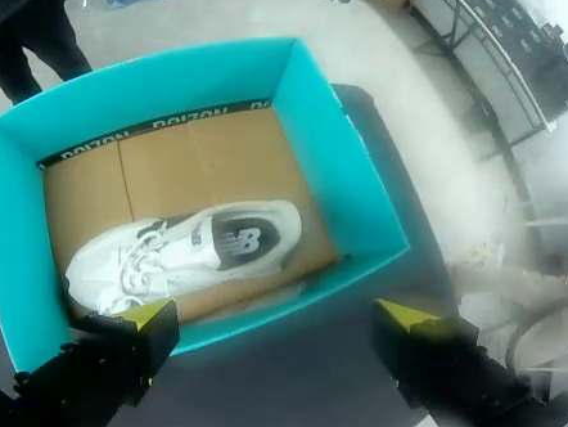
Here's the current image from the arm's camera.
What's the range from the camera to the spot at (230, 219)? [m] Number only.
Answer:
0.256
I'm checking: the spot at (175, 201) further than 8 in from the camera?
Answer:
yes
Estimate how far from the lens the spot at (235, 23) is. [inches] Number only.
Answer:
59.0
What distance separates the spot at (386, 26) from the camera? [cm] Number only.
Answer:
196.3
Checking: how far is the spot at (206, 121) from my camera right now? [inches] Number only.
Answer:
15.3
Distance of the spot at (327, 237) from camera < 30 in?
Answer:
yes
